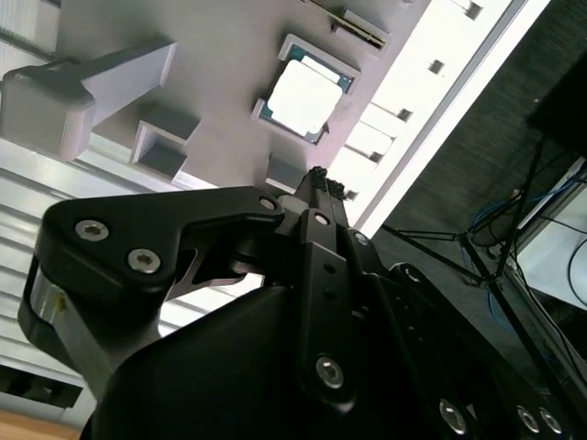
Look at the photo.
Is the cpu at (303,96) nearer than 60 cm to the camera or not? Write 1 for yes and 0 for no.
1
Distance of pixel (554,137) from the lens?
About 109.5 cm
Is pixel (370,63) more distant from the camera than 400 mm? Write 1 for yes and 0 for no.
0
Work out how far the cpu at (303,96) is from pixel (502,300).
About 92.9 cm
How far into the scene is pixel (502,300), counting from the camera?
About 94.6 cm
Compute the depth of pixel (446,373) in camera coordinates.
About 7.5 cm
